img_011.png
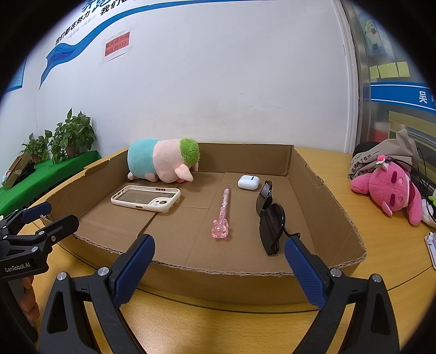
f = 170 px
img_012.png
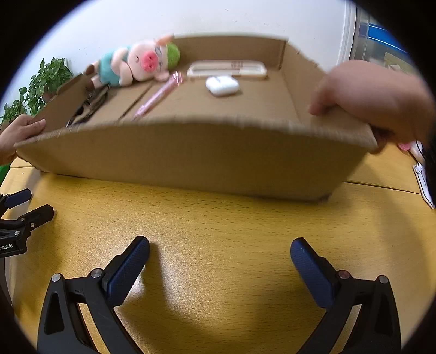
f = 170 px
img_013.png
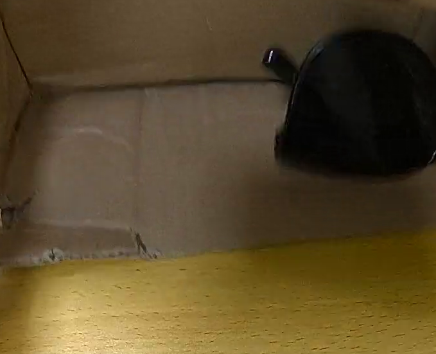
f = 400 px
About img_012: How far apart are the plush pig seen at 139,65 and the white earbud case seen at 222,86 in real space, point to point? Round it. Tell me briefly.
Estimated: 7 in.
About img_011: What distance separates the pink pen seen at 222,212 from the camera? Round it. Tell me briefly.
The pink pen seen at 222,212 sits about 10 in away.
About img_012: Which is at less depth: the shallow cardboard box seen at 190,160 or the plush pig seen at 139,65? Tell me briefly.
I'd say the shallow cardboard box.
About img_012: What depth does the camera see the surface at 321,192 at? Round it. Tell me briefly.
Approximately 4 in.
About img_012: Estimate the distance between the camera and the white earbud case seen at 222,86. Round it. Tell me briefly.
It's roughly 8 in from the lens.
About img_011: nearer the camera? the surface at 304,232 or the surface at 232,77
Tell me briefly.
It's the surface at 304,232.
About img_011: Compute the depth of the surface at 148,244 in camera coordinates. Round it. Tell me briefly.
Its depth is about 4 in.
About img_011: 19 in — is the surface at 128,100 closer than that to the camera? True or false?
false
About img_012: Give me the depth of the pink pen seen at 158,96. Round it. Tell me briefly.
Its depth is about 9 in.
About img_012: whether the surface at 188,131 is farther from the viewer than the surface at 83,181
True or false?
false
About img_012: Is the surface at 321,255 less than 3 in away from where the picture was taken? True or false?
false
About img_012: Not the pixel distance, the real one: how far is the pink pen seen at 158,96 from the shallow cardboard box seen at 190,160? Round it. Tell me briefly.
8 in
